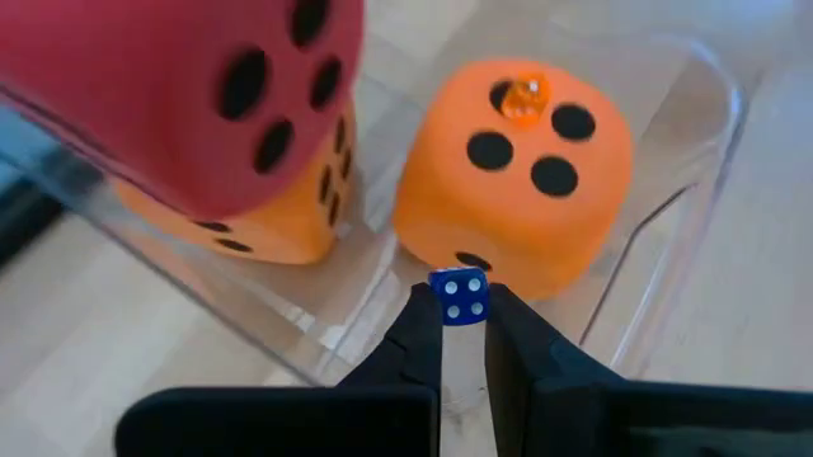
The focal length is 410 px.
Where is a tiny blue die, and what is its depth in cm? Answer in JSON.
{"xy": [459, 296], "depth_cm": 10.0}
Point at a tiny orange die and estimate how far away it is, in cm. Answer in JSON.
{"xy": [521, 98], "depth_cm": 18.6}
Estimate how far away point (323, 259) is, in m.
0.253
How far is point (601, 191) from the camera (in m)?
0.177
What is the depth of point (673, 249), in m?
0.275
